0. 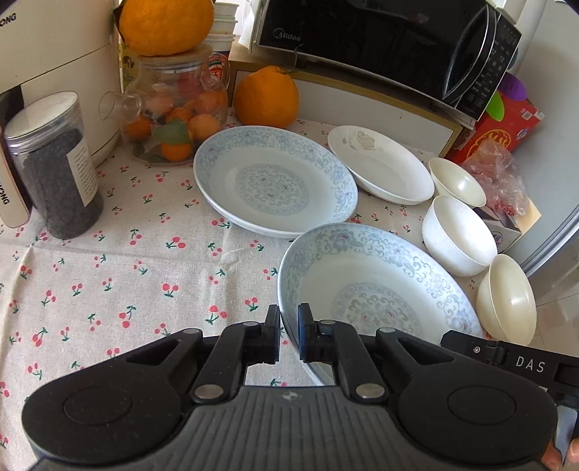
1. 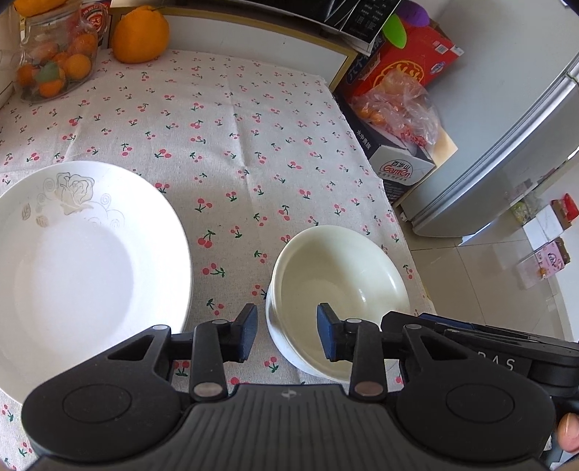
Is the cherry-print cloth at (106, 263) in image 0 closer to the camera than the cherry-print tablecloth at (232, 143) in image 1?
Yes.
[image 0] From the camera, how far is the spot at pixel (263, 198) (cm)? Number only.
28.7
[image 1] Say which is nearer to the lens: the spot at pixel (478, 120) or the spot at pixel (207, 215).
spot at pixel (207, 215)
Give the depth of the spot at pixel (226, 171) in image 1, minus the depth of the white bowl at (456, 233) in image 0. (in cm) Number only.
-6.9
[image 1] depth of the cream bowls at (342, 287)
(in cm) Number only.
20.8
